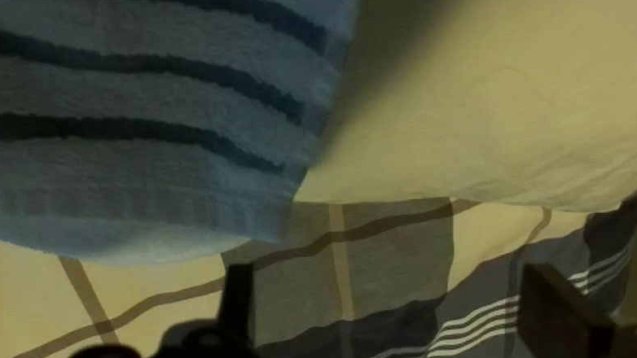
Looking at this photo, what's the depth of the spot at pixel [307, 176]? 277 millimetres
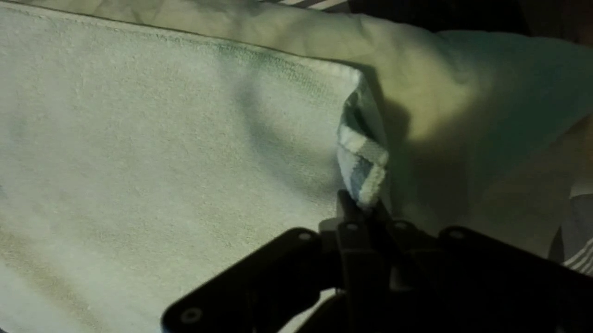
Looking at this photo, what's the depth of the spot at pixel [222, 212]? 254 millimetres
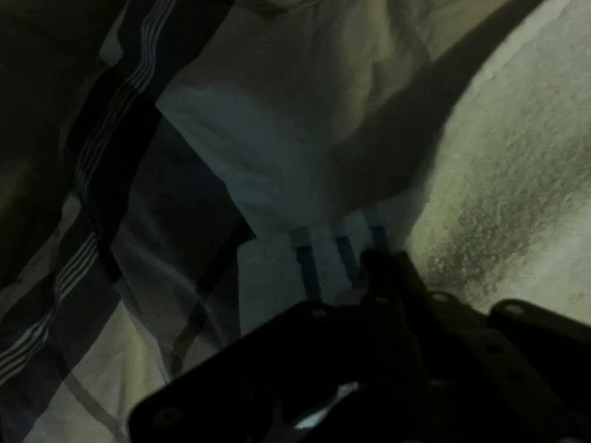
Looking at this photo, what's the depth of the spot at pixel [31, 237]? 940 millimetres
